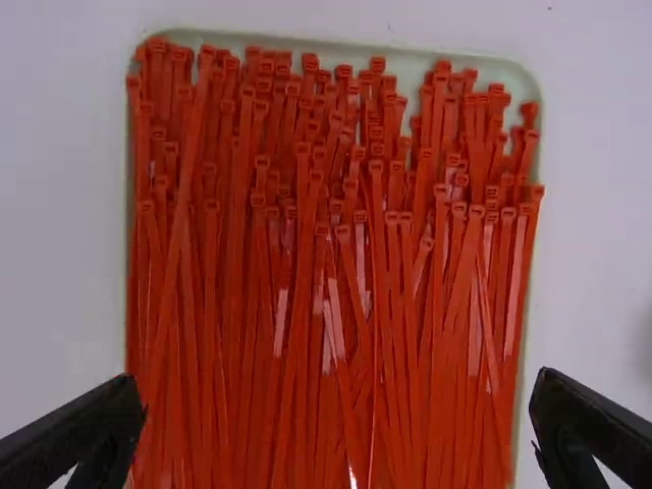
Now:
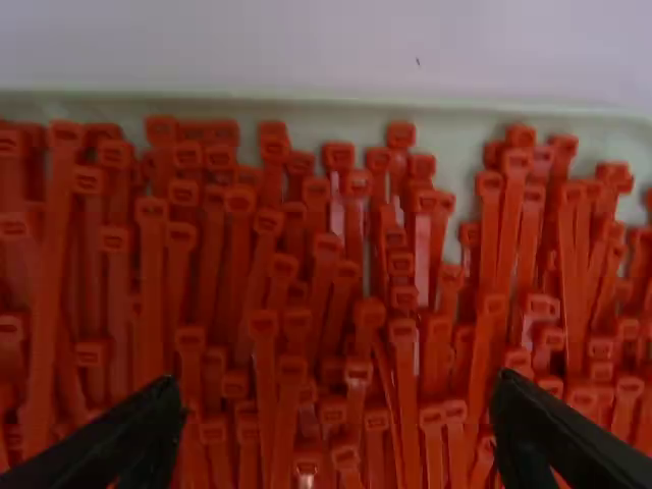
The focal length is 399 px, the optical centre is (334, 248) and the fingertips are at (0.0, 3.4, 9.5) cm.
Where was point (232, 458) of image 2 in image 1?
[281, 226]
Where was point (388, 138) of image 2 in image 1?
[371, 65]
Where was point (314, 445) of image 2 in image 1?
[326, 219]
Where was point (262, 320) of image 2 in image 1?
[302, 148]
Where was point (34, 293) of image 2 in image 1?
[186, 131]
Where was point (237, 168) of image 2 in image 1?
[291, 75]
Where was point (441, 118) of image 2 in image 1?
[401, 56]
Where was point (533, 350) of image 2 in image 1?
[452, 189]
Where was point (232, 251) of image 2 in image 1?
[286, 116]
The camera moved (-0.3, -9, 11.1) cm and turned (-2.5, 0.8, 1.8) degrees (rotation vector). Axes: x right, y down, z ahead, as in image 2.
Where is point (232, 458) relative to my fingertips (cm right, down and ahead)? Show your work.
Same point in image 1: (281, 226)
Lens distortion: small
With the camera's turn undone = (281, 226) rotated by (2.5, -0.8, -1.8) degrees = (274, 210)
Shift in y = 210 - 458 = -248 px
Pixels from centre = 210 - 248 = -38 px
Depth = (focal length * move down - pixels from centre * move ahead) / shift = (399 * (-9) - (-38) * 11.1) / (-248) = (-3591 - (-421.8)) / (-248) = -3169.2 / (-248) = 12.8 cm
Right of the camera = (x - centre x) * depth / focal length = (232 - 334) * 12.8 / 399 = -3.3 cm
Down from the camera = (y - centre y) * depth / focal length = (458 - 248) * 12.8 / 399 = 6.7 cm
Offset = (right, down, depth) - fingertips = (-3.3, 6.7, 12.8) - (0.0, 3.4, 9.5) = (-3.3, 3.3, 3.3) cm
Between the fingers? no
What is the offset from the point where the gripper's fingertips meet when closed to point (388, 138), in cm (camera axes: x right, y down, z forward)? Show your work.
Same point in image 1: (371, 65)
Lens distortion: small
With the camera's turn undone = (371, 65) rotated by (2.5, -0.8, -1.8) degrees = (360, 43)
Shift in y = 43 - 138 = -95 px
Pixels from centre = 43 - 248 = -205 px
Depth = (focal length * move down - pixels from centre * move ahead) / shift = (399 * (-9) - (-205) * 11.1) / (-95) = (-3591 - (-2275.5)) / (-95) = -1315.5 / (-95) = 13.8 cm
Right of the camera = (x - centre x) * depth / focal length = (388 - 334) * 13.8 / 399 = 1.9 cm
Down from the camera = (y - centre y) * depth / focal length = (138 - 248) * 13.8 / 399 = -3.8 cm
Offset = (right, down, depth) - fingertips = (1.9, -3.8, 13.8) - (0.0, 3.4, 9.5) = (1.9, -7.2, 4.3) cm
Between the fingers? no
